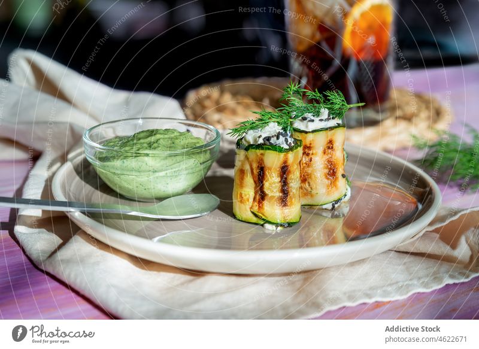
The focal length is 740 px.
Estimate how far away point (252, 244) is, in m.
0.437
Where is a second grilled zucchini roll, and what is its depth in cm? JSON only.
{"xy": [320, 144], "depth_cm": 47.6}
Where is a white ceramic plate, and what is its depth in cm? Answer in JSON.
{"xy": [249, 241], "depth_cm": 44.0}
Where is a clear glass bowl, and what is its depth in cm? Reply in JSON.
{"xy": [150, 163], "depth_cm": 47.9}
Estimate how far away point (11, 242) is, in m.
0.456
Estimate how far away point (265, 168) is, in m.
0.451
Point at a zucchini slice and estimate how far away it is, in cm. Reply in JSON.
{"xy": [267, 184], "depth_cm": 45.3}
